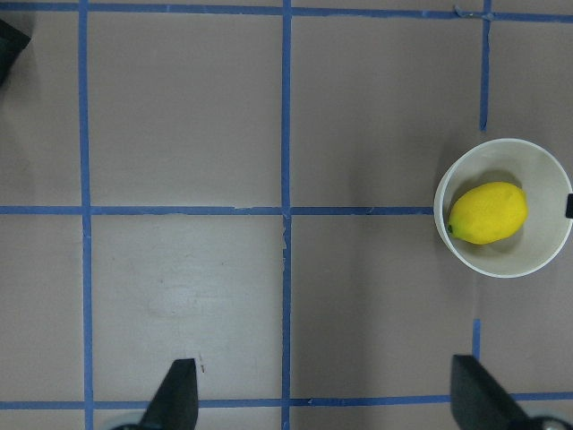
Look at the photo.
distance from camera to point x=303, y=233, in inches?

20.0in

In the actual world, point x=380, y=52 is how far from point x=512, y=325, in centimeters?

37.9cm

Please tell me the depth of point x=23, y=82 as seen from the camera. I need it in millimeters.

484mm

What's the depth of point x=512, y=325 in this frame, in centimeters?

52.6cm

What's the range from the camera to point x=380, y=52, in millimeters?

501mm

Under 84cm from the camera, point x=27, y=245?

Yes

